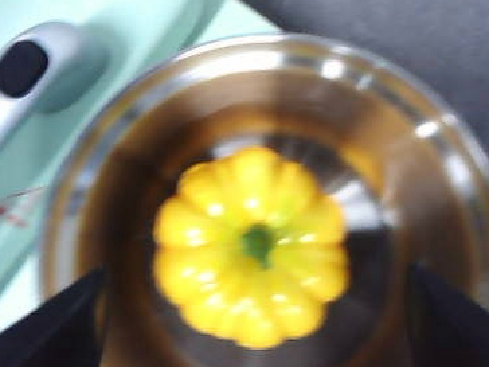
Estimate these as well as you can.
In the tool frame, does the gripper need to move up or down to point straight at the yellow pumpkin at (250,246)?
Shift down.
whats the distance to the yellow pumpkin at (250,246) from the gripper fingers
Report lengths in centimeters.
Something like 10.6 cm.
